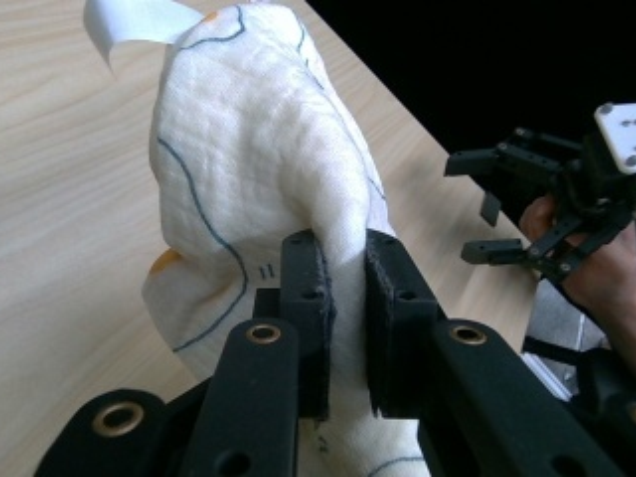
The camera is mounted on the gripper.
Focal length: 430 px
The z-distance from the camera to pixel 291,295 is 8.0 centimetres.
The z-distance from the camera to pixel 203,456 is 4.8 centimetres.
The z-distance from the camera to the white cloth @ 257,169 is 11.0 centimetres.
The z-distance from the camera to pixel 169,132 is 10.6 centimetres.
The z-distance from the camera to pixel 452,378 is 6.4 centimetres.
